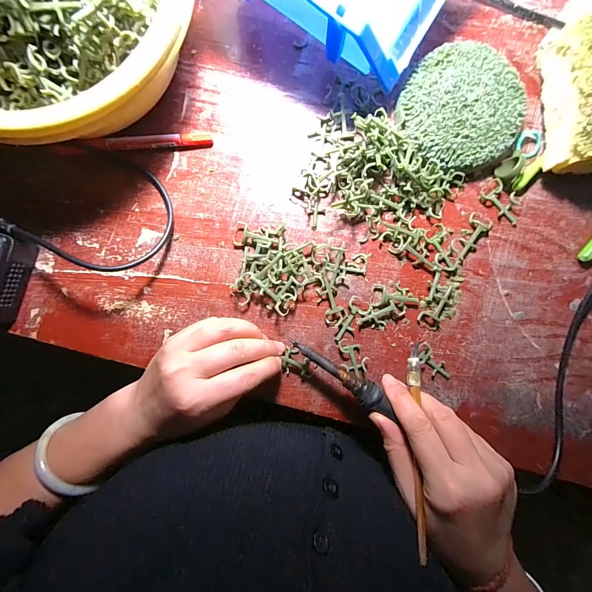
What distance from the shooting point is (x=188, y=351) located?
0.228 meters

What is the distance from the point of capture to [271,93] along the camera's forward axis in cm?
27.9

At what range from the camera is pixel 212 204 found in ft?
0.918

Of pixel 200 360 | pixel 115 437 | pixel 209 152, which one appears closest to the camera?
pixel 200 360

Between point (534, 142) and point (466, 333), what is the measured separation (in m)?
0.183

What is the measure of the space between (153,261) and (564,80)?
379 mm

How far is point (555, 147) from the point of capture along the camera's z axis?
25.6cm

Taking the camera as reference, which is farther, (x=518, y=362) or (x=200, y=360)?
(x=518, y=362)

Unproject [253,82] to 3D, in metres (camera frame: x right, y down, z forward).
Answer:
(-0.039, -0.195, 0.278)

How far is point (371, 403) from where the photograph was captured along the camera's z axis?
0.244 m

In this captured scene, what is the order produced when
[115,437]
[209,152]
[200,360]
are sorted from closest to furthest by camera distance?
[200,360], [115,437], [209,152]

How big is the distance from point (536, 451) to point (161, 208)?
1.354 feet

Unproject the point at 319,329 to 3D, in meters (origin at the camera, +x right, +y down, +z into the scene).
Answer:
(0.022, 0.031, 0.282)

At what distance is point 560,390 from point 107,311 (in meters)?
0.423

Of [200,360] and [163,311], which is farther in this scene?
[163,311]

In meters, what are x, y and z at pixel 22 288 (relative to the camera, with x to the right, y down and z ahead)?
(-0.247, -0.006, 0.275)

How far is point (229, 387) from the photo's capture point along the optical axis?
219 millimetres

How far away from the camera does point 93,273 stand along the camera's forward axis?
28.1cm

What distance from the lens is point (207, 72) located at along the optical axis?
0.910 ft

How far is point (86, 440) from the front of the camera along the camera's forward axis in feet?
0.815

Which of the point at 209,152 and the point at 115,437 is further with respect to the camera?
the point at 209,152

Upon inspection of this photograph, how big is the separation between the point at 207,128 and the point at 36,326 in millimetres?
241

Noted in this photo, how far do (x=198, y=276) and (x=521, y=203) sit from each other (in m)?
0.305
